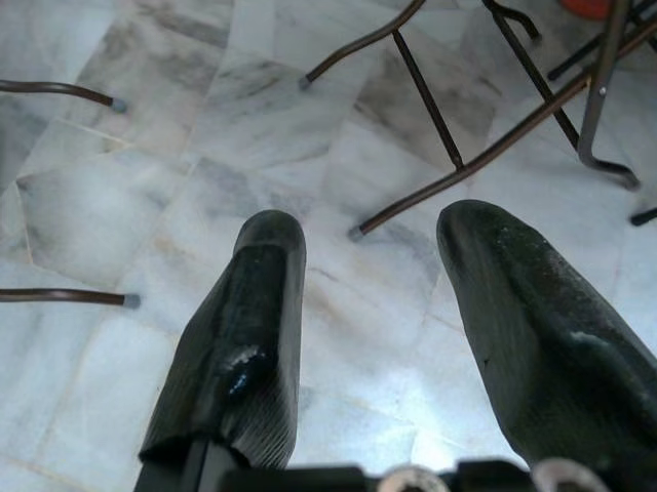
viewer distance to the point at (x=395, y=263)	32 inches
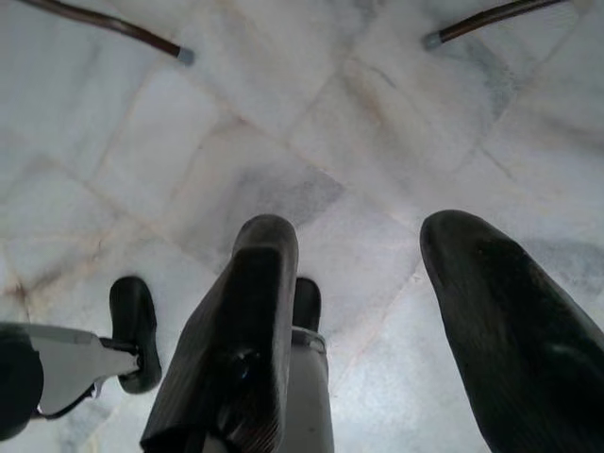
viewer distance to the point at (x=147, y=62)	27 inches
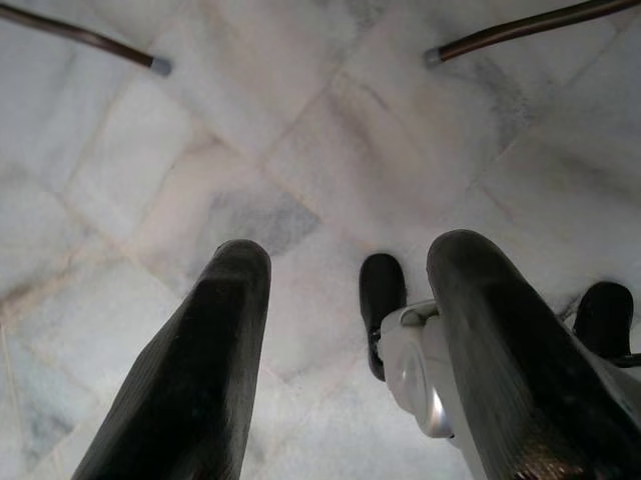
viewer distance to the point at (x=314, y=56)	26 inches
